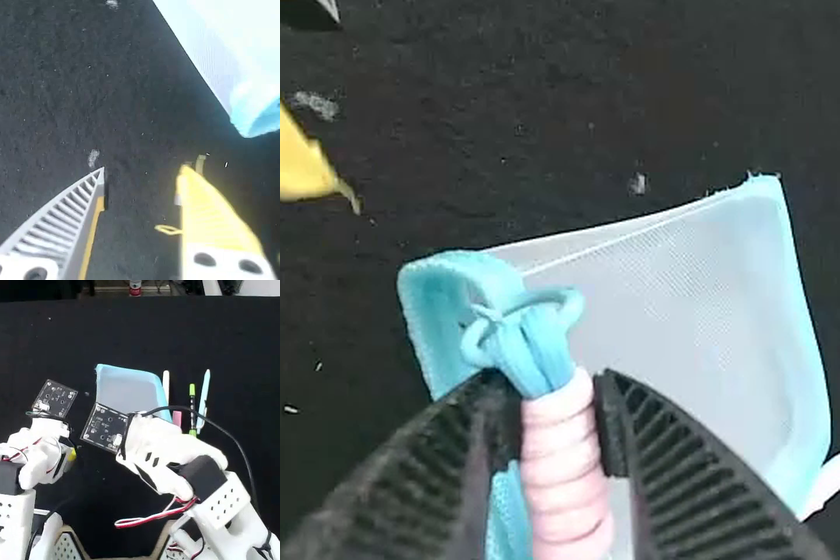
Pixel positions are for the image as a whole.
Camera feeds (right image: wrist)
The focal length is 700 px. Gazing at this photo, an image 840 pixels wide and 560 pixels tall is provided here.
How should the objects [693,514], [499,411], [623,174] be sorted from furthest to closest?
1. [623,174]
2. [499,411]
3. [693,514]

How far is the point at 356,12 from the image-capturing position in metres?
0.30

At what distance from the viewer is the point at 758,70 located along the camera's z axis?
0.36m

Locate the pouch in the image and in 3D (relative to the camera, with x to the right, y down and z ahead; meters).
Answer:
(666, 296), at (0.043, 0.007, 0.281)

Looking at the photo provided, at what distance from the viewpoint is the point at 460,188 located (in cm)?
29.2

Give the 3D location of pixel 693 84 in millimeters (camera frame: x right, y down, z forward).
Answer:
(66, -97, 347)

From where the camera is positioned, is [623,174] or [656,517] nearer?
[656,517]

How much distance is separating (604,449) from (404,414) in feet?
0.50

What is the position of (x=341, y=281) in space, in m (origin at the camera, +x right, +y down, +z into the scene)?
(-0.080, 0.001, 0.267)

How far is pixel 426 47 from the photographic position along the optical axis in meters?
0.30

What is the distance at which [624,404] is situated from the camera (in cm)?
12.4

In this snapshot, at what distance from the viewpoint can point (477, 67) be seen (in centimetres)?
30.9

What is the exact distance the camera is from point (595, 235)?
28.2cm

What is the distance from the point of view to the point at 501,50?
0.32 meters

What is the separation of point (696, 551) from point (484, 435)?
4.1cm

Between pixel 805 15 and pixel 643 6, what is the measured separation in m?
0.10

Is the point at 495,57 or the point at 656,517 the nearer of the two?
the point at 656,517

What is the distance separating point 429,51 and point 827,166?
8.22 inches
